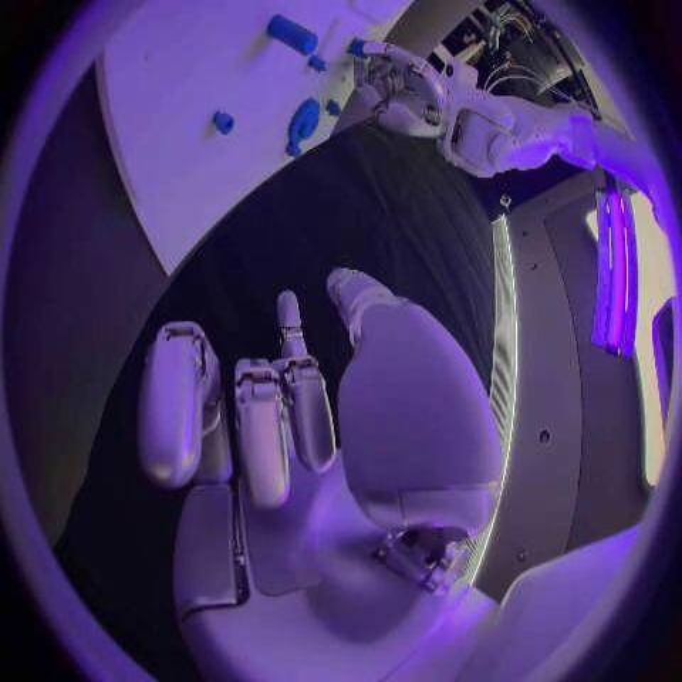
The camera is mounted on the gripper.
### The surface at column 459, row 239 is less than 2 feet from camera, true?
no

### Estimate the distance that separates the surface at column 472, row 296 and the surface at column 459, row 239. Answer in a sentence.
As the crow flies, the surface at column 472, row 296 to the surface at column 459, row 239 is 1.4 feet.

### Give me the depth of the surface at column 468, row 301. Answer in a sentence.
The depth of the surface at column 468, row 301 is 4.4 feet.

